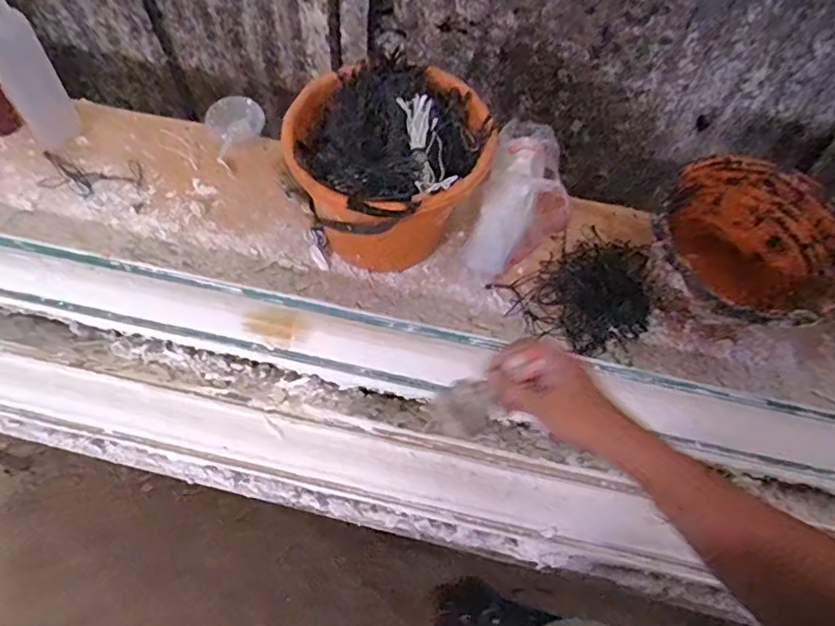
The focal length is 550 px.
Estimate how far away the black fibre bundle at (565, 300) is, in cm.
83.9
